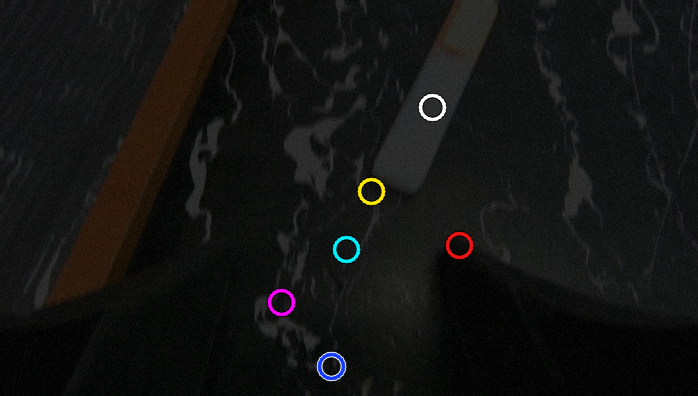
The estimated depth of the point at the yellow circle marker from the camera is seventeen centimetres.
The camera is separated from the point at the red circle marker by thirteen centimetres.
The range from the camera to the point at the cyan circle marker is sixteen centimetres.
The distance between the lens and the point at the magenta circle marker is fifteen centimetres.
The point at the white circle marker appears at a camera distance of seventeen centimetres.
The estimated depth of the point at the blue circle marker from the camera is fourteen centimetres.
